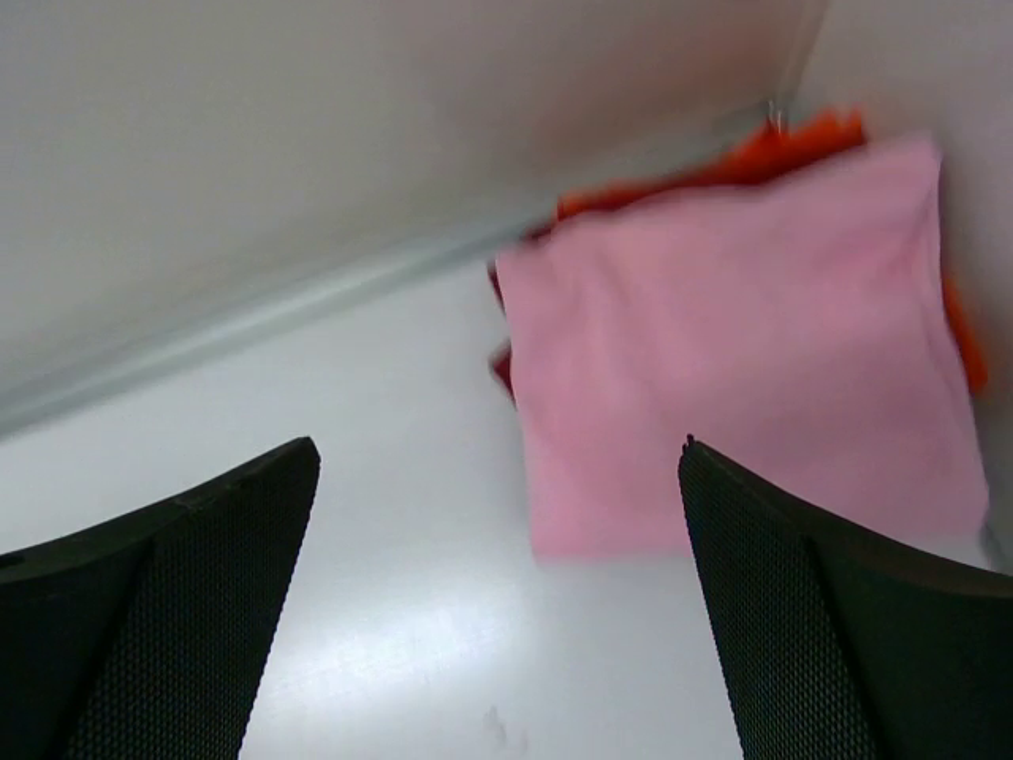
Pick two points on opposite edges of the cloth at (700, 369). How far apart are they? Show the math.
True size: about 21.2 cm
Edges: (516, 396), (950, 334)
Size in the image = sqrt((950 - 516)^2 + (396 - 334)^2) = 438 px
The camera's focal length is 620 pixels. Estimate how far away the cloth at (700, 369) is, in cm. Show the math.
Distance = focal length * true size / size in the image = 620 * 21.2 / 438 = 30.0 cm
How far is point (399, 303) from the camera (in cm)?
43.4
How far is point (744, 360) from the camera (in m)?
0.31
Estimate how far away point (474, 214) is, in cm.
43.9
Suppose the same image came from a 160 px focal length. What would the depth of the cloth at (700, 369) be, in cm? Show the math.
Distance = focal length * true size / size in the image = 160 * 21.2 / 438 = 7.7 cm
